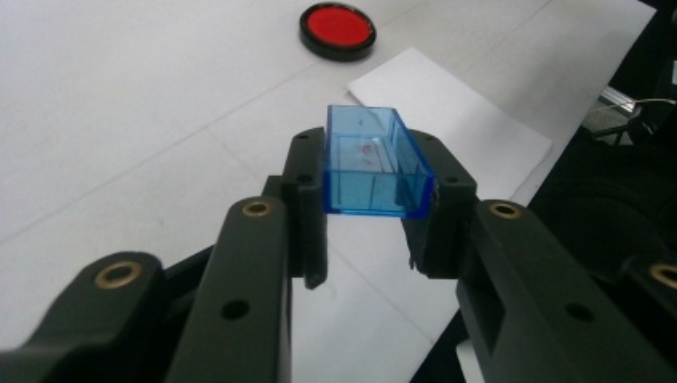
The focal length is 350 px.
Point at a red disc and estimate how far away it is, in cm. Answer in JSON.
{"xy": [337, 24], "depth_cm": 30.7}
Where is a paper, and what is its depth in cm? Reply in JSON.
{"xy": [498, 149], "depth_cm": 27.5}
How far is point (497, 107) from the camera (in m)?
0.301
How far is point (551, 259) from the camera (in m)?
0.063
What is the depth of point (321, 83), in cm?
28.1
